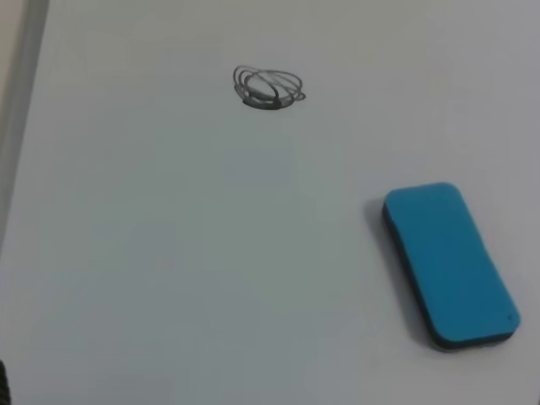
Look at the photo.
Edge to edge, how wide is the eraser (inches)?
2.3 inches

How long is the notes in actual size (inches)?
2.5 inches

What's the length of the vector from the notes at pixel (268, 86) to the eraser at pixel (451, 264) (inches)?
9.1 inches

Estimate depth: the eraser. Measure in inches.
17.9 inches

